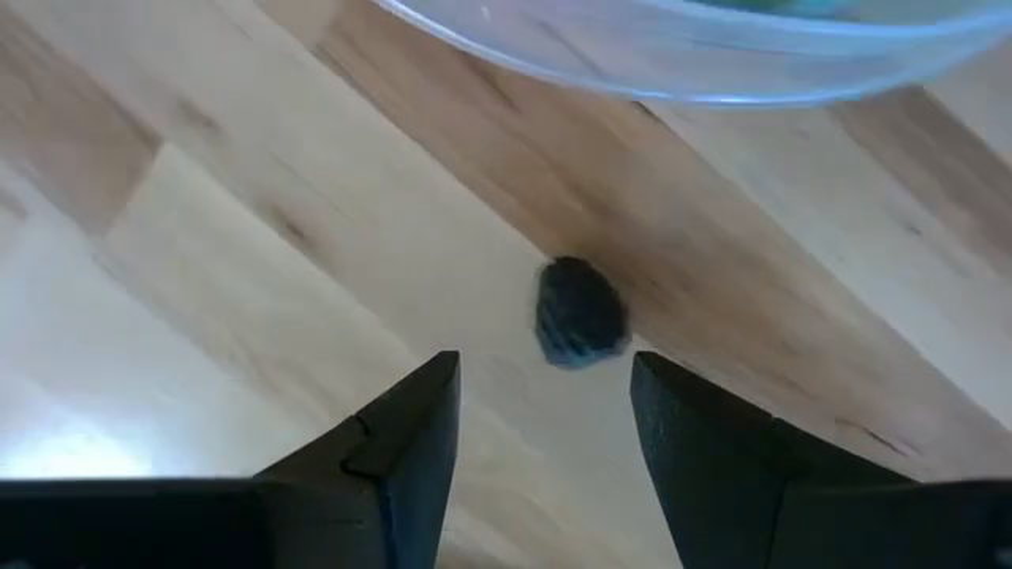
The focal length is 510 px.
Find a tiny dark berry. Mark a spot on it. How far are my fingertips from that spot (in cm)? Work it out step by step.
Where the fingertips would meet: at (557, 381), depth: about 11.0 cm
Tiny dark berry: at (577, 310), depth: about 11.9 cm
Forward = object depth - fingertip depth = 11.9 - 11.0 = 0.9 cm
Right of the fingertips: about 0.6 cm
Down from the fingertips: about -1.5 cm
Straight-line distance = sqrt(forward^2 + right^2 + down^2) = sqrt(0.9^2 + 0.6^2 + (-1.5)^2) = 1.8 cm
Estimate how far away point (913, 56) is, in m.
0.121
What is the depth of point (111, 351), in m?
0.158
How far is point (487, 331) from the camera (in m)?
0.145
